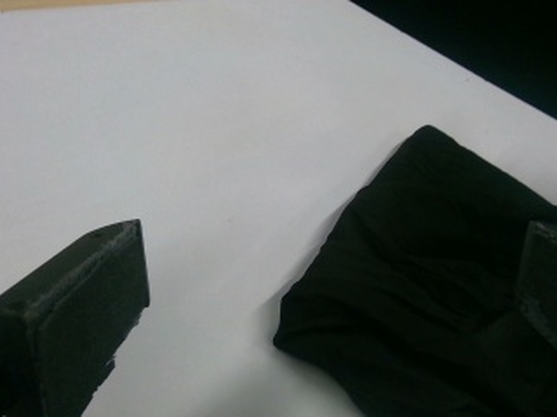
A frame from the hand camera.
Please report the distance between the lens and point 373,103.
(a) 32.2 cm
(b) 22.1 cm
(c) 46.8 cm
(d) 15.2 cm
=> (a)
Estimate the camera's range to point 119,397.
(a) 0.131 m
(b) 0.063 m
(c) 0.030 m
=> (a)
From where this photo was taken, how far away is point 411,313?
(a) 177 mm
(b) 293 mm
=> (a)
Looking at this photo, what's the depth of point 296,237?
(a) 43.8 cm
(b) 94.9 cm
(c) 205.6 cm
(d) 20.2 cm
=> (d)
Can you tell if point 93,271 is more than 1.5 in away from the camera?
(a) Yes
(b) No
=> (a)
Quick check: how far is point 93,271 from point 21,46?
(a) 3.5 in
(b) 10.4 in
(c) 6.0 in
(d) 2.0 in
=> (b)
